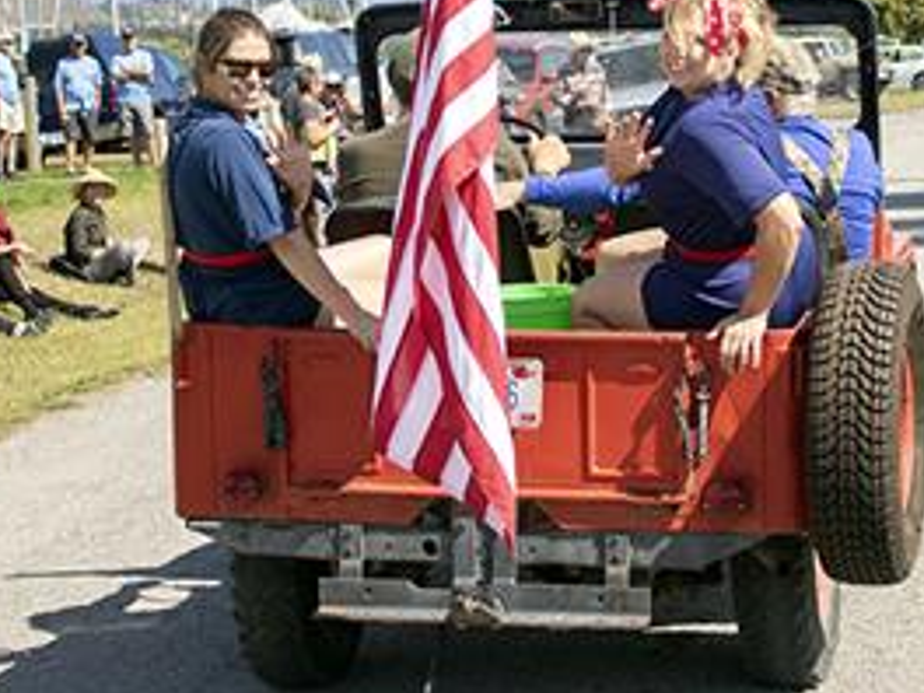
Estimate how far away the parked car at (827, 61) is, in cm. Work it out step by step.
Edges: (821, 32), (850, 99)
Real size ≈ 27.9 cm
Apparent size = √((850 − 821)² + (99 − 32)²) = 73 px
Focal length ≈ 2020 px
Depth = focal length × real size / apparent size = 2020 × 27.9 / 73 = 772.0 cm
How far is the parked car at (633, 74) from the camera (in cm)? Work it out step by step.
Edges: (631, 38), (641, 111)
Real size ≈ 30.4 cm
Apparent size = √((641 − 631)² + (111 − 38)²) = 74 px
Depth = focal length × real size / apparent size = 2020 × 30.4 / 74 = 829.8 cm
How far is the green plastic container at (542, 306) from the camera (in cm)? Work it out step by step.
Edges: (501, 305), (572, 305)
Real size ≈ 19.9 cm
Apparent size = 572 − 501 = 71 px
Depth = focal length × real size / apparent size = 2020 × 19.9 / 71 = 566.2 cm
